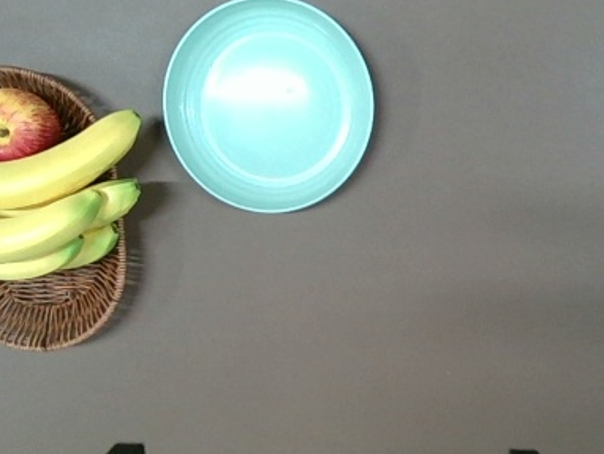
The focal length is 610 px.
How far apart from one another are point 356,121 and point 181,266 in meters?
0.23

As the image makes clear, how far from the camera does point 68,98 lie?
1.969 ft

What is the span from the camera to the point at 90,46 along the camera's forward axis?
2.041 ft

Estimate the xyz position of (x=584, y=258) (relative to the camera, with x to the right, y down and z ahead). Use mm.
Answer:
(282, 31, 586)

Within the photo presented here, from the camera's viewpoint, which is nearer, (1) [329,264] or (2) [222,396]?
(1) [329,264]

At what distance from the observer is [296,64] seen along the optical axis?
1.936 ft

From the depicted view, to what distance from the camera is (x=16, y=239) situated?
546 millimetres

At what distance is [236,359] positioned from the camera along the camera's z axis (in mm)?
657

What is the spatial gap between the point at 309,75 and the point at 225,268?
211 millimetres

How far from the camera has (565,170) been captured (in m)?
0.57

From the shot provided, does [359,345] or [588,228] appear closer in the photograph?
[588,228]

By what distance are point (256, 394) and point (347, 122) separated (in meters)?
0.30

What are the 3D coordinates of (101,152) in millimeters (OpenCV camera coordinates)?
(-176, -65, 567)

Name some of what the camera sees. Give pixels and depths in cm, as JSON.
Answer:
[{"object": "plate", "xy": [269, 105], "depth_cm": 60.0}]

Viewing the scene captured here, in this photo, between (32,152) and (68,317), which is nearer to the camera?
(32,152)

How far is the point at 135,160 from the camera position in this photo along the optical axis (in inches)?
25.02

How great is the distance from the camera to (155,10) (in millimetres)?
607

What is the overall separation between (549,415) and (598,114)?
1.026ft
